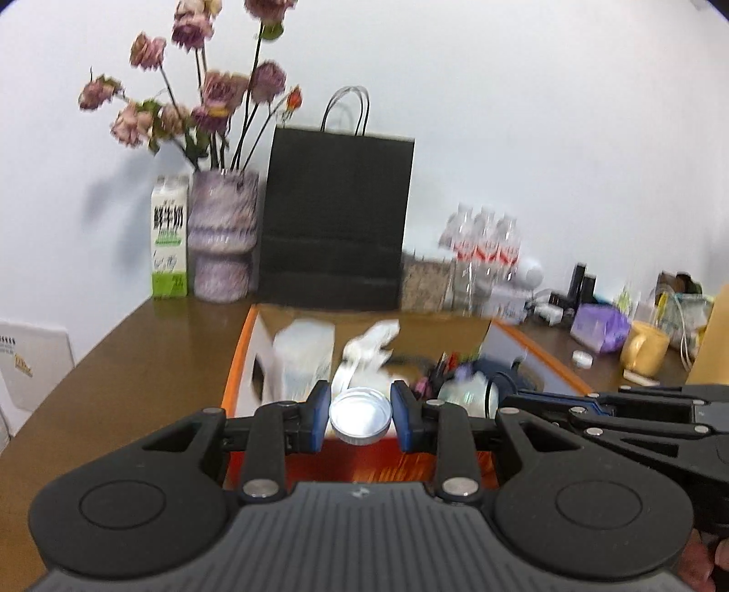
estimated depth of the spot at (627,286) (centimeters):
80.2
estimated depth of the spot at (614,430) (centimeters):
12.0
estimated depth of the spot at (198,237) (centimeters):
54.4
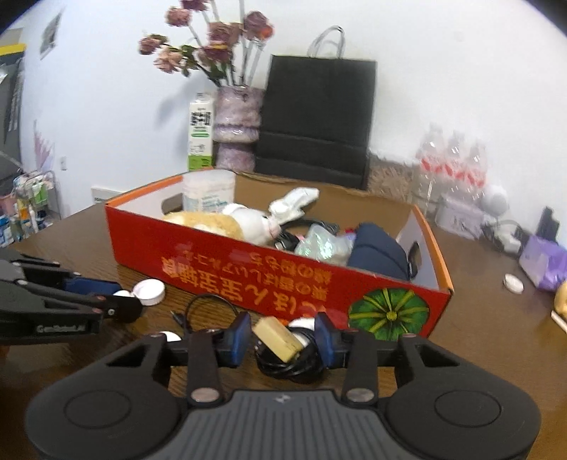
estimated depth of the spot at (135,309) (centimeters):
19.0
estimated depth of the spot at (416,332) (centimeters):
17.3
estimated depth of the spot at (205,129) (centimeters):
63.2
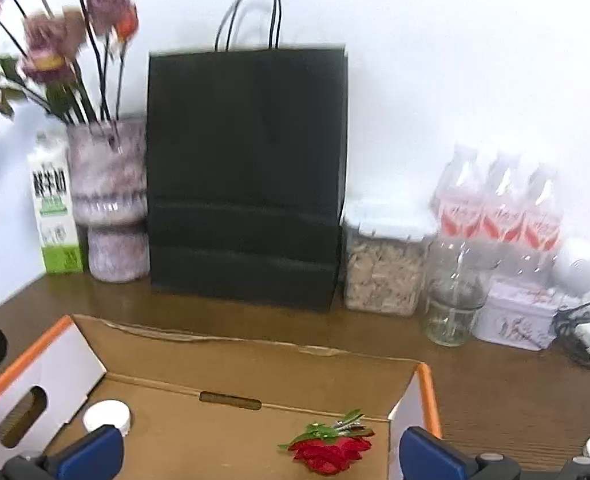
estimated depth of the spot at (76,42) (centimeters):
42.0
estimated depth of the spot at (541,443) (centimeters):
32.1
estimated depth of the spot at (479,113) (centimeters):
53.3
